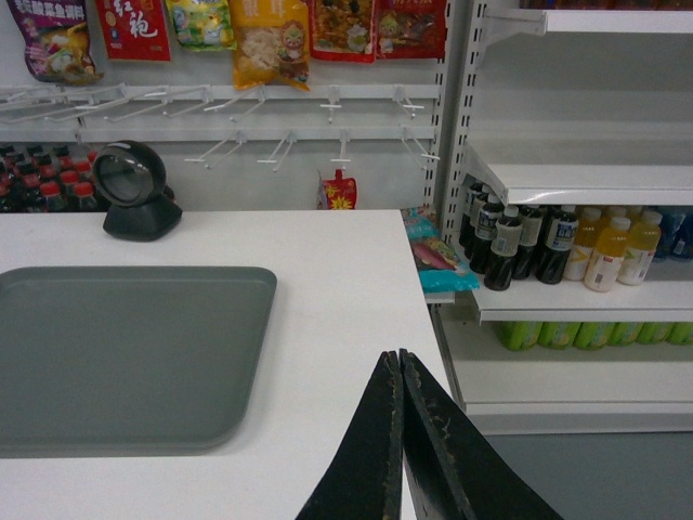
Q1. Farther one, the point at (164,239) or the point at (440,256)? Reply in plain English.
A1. The point at (440,256) is further.

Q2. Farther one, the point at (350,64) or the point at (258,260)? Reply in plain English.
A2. The point at (350,64) is further.

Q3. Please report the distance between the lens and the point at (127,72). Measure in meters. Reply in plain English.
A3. Around 0.986 m.

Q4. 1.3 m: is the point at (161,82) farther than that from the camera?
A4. nope

